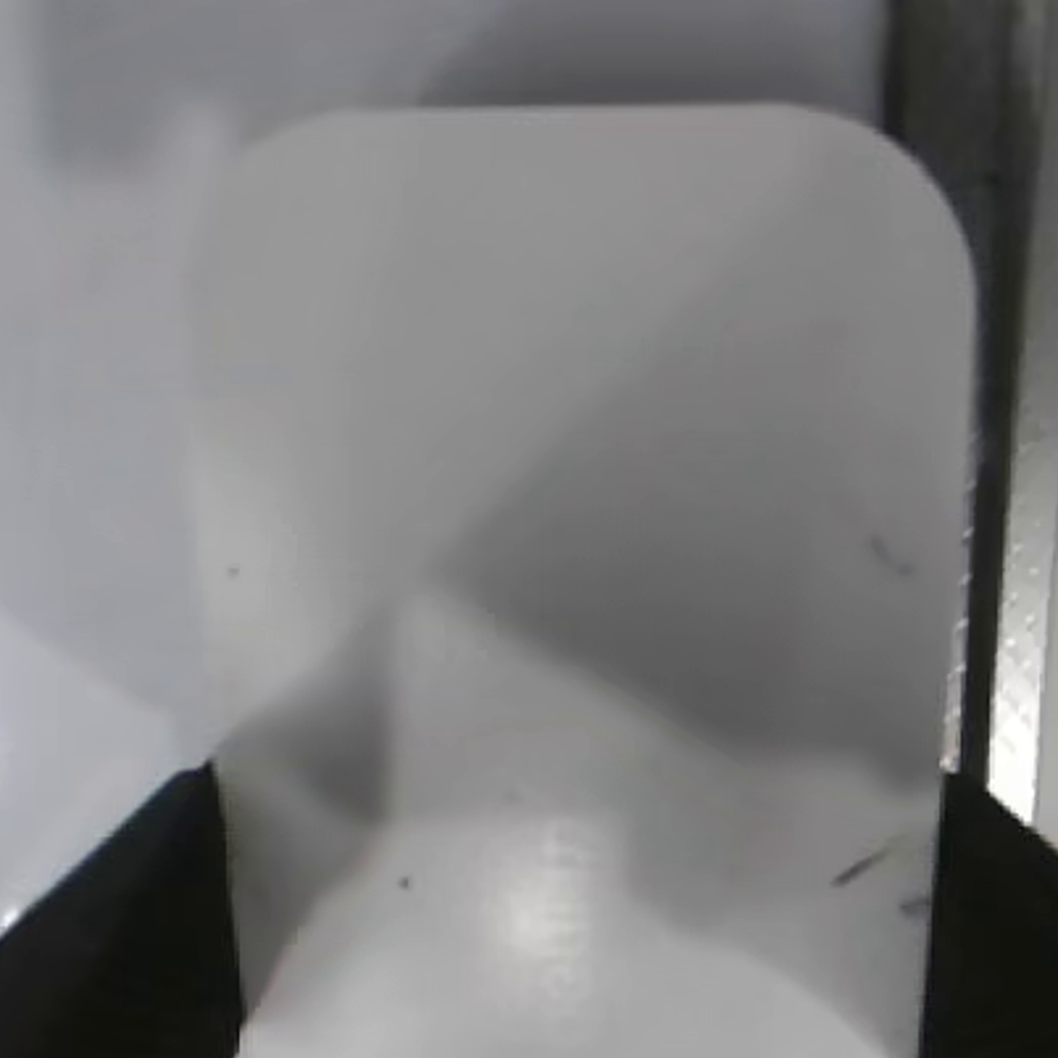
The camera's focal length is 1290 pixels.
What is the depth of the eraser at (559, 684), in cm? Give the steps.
Actual size ≈ 6.0 cm
Edges: (227, 684), (946, 684)
Size in the image = 946 - 227 = 719 px
Distance = focal length · actual size / size in the image = 1290 · 6.0 / 719 = 10.8 cm
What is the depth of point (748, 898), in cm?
11.1
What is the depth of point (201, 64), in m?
0.132
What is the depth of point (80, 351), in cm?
14.4
